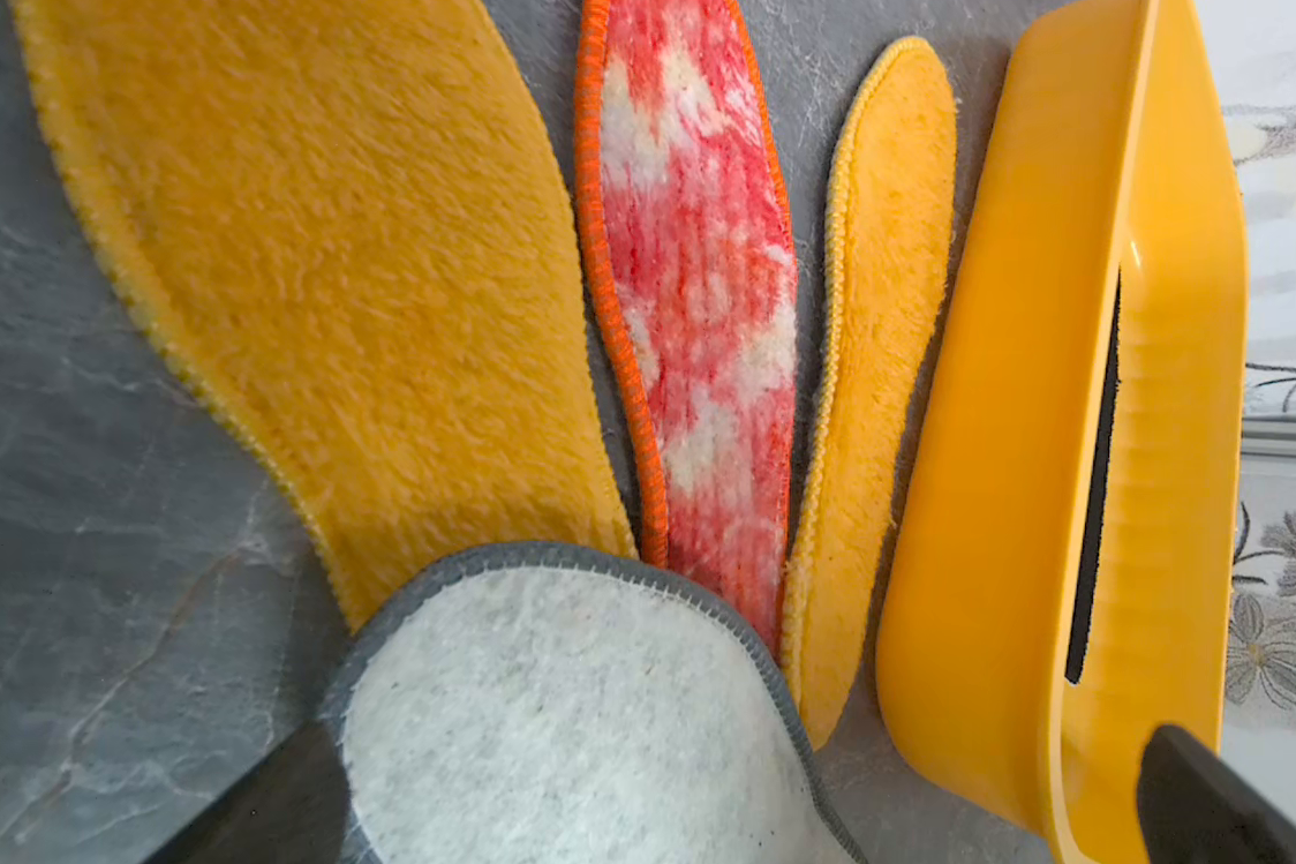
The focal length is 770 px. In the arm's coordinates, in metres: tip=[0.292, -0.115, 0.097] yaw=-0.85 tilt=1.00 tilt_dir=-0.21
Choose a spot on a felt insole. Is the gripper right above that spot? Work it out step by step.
Felt insole: at (287, 117)
Spot straight below the gripper: (460, 652)
Offset right in the image ≈ -0.027 m
Offset up in the image ≈ 0.085 m
Image right, in the arm's axes = (cos(yaw), sin(yaw)) = (cos(-0.85), sin(-0.85)) = (0.660, -0.751)
Image up, in the arm's axes = (-sin(yaw), cos(yaw)) = (0.751, 0.660)
Move = offset right * image right + offset up * image up = -0.027 * (0.660, -0.751) + 0.085 * (0.751, 0.660) = (0.046, 0.076) m
Goal = tip + move = (0.292, -0.115) + (0.046, 0.076) = (0.338, -0.039) m
Length of the move = sqrt(0.046^2 + 0.076^2) = 0.089 m
Lined up (within 0.02 m)? 0.089 >= 0.02, so no
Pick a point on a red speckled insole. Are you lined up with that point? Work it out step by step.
Red speckled insole: at (679, 183)
Spot straight below the gripper: (460, 652)
Offset right in the image ≈ 0.062 m
Offset up in the image ≈ 0.090 m
Image right, in the arm's axes = (cos(yaw), sin(yaw)) = (cos(-0.85), sin(-0.85)) = (0.660, -0.751)
Image up, in the arm's axes = (-sin(yaw), cos(yaw)) = (0.751, 0.660)
Move = offset right * image right + offset up * image up = 0.062 * (0.660, -0.751) + 0.090 * (0.751, 0.660) = (0.109, 0.013) m
Goal = tip + move = (0.292, -0.115) + (0.109, 0.013) = (0.401, -0.102) m
Length of the move = sqrt(0.109^2 + 0.013^2) = 0.110 m
Lined up (within 0.02 m)? 0.110 >= 0.02, so no
